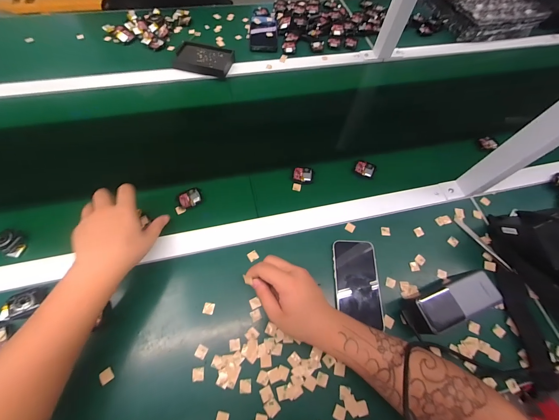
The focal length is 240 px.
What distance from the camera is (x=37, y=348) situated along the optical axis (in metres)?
0.249

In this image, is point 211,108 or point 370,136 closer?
point 370,136

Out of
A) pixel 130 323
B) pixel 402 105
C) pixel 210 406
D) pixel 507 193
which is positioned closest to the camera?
pixel 210 406

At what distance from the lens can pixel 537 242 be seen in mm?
386

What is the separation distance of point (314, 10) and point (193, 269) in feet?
2.621

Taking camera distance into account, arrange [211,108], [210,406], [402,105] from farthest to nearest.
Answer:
1. [211,108]
2. [402,105]
3. [210,406]

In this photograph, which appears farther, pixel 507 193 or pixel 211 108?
pixel 211 108

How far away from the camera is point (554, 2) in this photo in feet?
3.030

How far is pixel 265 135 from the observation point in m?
1.047

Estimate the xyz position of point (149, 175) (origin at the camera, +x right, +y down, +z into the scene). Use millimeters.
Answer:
(-539, -142, 998)

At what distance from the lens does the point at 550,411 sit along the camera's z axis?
2.861 feet

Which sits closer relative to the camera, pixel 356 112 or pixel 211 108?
pixel 356 112

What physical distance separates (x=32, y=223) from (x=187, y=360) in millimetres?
853

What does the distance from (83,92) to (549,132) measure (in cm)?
87.5

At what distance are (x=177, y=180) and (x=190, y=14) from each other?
59.5 cm

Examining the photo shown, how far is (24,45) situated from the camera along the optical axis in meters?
0.625

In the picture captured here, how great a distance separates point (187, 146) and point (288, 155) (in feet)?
1.418

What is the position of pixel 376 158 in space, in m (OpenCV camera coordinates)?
(0.314, -0.169, 0.787)

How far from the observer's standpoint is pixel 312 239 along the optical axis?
0.430 meters

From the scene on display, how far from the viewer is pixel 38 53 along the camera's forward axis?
0.632 m

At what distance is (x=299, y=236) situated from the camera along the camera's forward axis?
0.438 meters

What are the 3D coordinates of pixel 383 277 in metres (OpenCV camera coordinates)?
(0.177, 0.114, 0.410)

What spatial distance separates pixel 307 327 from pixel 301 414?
13.2 centimetres
